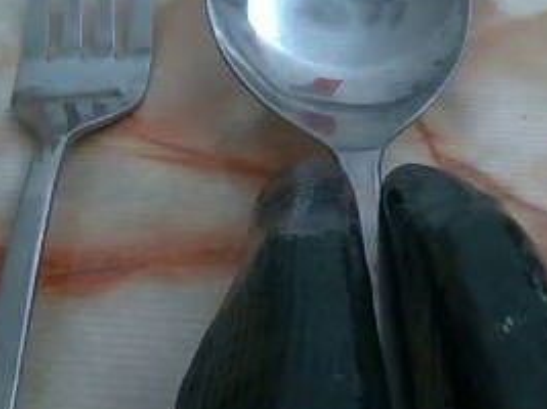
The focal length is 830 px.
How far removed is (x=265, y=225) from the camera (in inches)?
3.62

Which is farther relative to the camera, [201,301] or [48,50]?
[48,50]

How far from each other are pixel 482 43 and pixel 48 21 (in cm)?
7.9

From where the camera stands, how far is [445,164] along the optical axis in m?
0.125

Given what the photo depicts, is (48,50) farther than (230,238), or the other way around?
(48,50)

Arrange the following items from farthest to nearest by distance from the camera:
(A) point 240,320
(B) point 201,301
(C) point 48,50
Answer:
(C) point 48,50
(B) point 201,301
(A) point 240,320

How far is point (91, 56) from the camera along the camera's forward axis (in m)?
0.145

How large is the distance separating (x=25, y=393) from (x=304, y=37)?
0.064 m

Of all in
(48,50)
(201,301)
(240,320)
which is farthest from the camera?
(48,50)

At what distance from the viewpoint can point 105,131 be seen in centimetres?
13.4

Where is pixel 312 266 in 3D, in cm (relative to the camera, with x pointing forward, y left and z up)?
(7.5, -0.3, -0.6)

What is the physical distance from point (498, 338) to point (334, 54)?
0.221 ft

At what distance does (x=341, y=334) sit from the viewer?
6.8 cm

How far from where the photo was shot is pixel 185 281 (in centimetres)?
11.5

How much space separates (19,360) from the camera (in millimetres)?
108

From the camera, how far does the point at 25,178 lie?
0.423 feet

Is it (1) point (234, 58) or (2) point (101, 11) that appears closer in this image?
(1) point (234, 58)

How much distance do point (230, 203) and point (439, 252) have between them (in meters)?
0.050

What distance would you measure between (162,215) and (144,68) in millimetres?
32

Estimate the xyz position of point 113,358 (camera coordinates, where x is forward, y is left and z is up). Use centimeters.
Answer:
(10.8, 2.1, -2.0)

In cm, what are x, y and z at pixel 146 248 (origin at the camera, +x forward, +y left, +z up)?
(11.9, 1.8, -0.6)

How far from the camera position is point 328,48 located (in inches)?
4.93

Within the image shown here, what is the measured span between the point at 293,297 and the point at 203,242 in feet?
0.161
